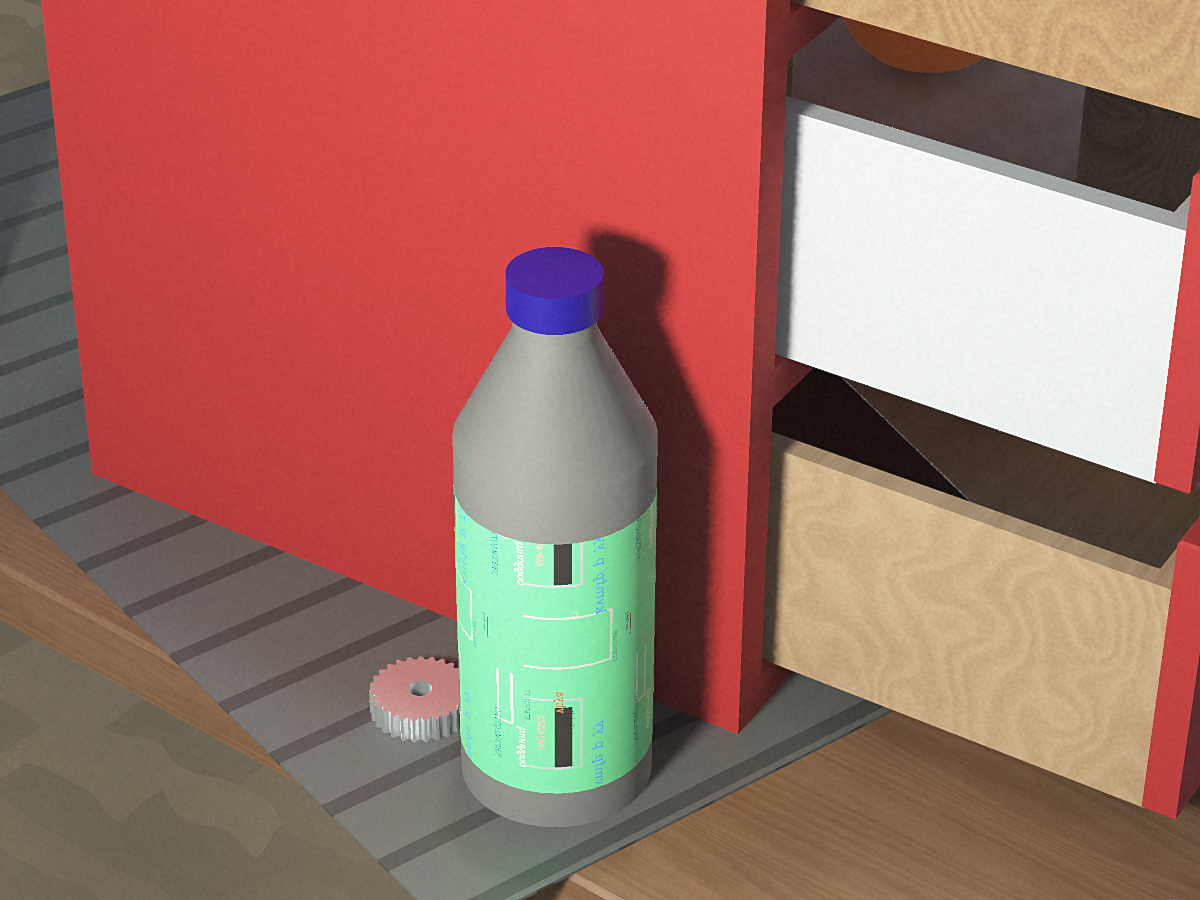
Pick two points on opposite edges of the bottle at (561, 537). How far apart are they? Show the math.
Physical size ≈ 6.4 cm
Opposite edges: (455, 537), (655, 537)
Size in the image = 655 − 455 = 200 px
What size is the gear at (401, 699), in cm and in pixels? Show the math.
Physical size ≈ 3.0 cm
Opposite edges: (370, 700), (458, 698)
Size in the image = √((458 − 370)² + (700 − 698)²) = 88 px
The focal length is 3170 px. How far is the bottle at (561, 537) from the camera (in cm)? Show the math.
Depth = focal length × physical size / size in the image = 3170 × 6.4 / 200 = 101.4 cm
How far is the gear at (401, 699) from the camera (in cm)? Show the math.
Depth = focal length × physical size / size in the image = 3170 × 3.0 / 88 = 108.1 cm
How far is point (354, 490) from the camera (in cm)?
113.8
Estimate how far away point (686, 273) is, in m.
1.000
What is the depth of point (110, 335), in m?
1.169
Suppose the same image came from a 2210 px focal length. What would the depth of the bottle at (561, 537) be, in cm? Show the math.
Depth = focal length × physical size / size in the image = 2210 × 6.4 / 200 = 70.7 cm
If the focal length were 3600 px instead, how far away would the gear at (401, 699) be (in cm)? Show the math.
Depth = focal length × physical size / size in the image = 3600 × 3.0 / 88 = 122.7 cm
